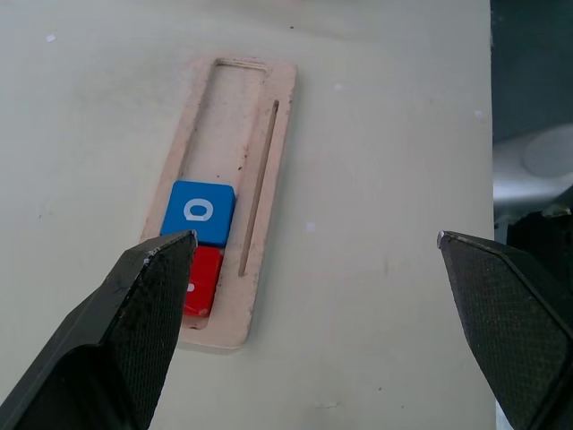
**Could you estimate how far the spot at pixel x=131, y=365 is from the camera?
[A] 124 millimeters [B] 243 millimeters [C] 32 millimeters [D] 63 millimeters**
D

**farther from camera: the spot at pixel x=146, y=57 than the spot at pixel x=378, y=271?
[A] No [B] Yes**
B

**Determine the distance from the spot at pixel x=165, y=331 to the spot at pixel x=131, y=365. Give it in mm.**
15 millimeters

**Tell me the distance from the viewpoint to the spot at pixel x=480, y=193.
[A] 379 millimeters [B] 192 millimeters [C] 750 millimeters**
B

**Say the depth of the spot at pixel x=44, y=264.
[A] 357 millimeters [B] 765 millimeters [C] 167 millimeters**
C

